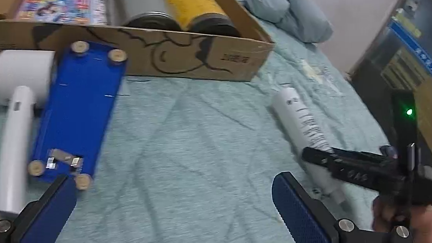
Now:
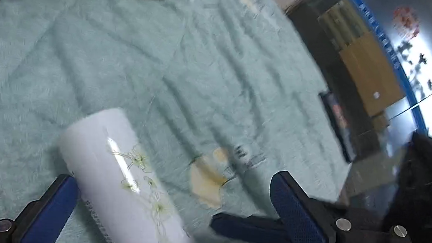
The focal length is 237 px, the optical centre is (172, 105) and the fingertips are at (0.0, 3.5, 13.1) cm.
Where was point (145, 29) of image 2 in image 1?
[240, 106]
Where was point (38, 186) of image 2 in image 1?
[178, 206]
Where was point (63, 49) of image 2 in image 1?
[188, 121]
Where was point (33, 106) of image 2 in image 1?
[171, 157]
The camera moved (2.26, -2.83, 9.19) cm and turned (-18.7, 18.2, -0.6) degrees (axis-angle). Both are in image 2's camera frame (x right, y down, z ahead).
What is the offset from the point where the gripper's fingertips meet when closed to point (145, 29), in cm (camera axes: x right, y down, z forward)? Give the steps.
In image 1: (240, 106)
Lens distortion: too large to triangulate
Estimated depth ≈ 25.4 cm
Right of the camera ≈ -3.1 cm
Down from the camera ≈ -8.5 cm
From the fingertips = (right, down, depth) - fingertips = (-3.1, -8.5, 25.4) - (0.0, 3.5, 13.1) = (-3.1, -12.0, 12.3) cm
Would the fingertips close on that exact spot? no
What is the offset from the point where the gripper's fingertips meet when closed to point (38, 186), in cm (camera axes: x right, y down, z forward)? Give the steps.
In image 1: (178, 206)
Lens distortion: too large to triangulate
Estimated depth ≈ 13.3 cm
Right of the camera ≈ -9.0 cm
Down from the camera ≈ 5.4 cm
From the fingertips = (right, down, depth) - fingertips = (-9.0, 5.4, 13.3) - (0.0, 3.5, 13.1) = (-9.0, 1.9, 0.2) cm
Would the fingertips close on that exact spot? no
